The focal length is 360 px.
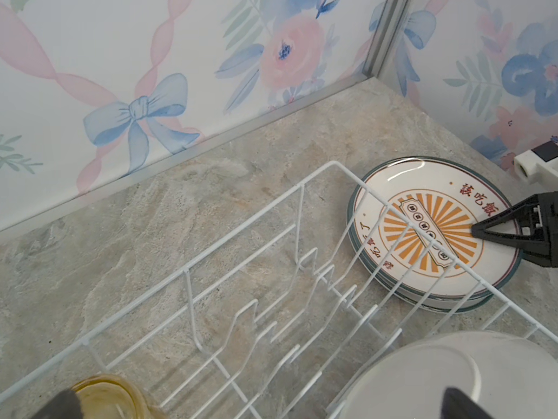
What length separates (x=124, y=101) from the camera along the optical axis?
1.429 feet

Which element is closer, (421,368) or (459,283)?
(421,368)

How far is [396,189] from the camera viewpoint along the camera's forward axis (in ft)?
1.73

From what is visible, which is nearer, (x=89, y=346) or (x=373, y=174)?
(x=89, y=346)

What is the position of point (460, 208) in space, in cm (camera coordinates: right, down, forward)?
(25.0, -0.2, 51.8)

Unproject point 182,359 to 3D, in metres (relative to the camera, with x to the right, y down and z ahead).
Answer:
(-0.098, 0.139, 0.360)

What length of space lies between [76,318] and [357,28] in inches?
24.81

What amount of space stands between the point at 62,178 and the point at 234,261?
9.30 inches

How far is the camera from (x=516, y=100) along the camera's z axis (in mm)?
616

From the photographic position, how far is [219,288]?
0.41 metres

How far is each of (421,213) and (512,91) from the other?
28.3 cm

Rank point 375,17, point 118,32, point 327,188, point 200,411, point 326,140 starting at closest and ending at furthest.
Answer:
point 200,411 → point 118,32 → point 327,188 → point 326,140 → point 375,17

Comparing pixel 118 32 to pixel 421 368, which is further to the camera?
pixel 118 32

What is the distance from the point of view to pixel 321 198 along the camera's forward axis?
518 millimetres

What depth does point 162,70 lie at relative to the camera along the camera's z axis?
17.52 inches

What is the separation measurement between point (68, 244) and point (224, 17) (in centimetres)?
32.5

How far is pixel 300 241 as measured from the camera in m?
0.47

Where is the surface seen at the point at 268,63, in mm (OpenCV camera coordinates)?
(-19, -216, 570)

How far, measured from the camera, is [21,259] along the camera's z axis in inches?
15.35

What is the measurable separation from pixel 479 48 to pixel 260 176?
1.422 ft

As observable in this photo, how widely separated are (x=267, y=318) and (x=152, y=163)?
0.27 metres

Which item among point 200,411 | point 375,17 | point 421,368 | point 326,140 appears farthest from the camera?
point 375,17

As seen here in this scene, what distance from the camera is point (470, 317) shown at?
446mm
